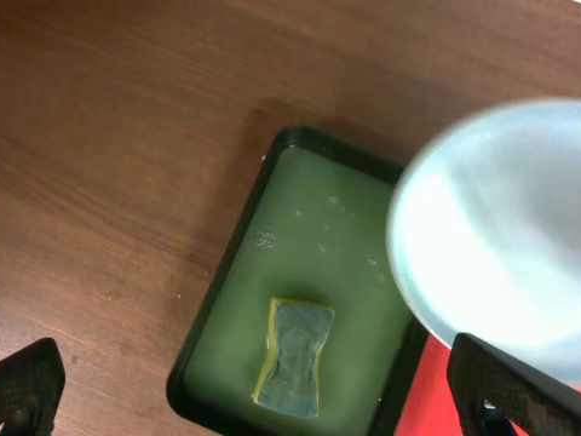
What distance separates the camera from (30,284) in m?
0.353

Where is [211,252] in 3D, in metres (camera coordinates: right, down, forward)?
(-0.077, 0.033, 0.374)

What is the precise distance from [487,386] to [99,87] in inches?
16.78

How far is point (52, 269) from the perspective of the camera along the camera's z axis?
35.7 cm

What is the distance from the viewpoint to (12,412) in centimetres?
7.2

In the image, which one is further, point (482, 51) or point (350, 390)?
point (482, 51)

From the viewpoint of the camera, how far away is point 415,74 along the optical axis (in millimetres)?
427

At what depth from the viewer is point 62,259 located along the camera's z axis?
14.15 inches

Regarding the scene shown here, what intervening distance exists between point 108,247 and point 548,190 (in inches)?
14.32

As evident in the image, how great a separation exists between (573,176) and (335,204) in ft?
0.600

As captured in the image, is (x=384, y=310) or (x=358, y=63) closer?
(x=384, y=310)

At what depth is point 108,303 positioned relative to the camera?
35.7 cm

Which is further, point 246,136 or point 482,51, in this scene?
point 482,51

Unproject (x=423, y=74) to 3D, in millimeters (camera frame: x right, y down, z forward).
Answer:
(139, -152, 427)

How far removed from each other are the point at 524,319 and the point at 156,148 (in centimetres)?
34.7

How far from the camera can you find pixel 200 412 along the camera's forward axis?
1.107ft

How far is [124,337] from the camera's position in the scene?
35.3 cm

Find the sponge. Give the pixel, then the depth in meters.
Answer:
[293,356], 0.336 meters
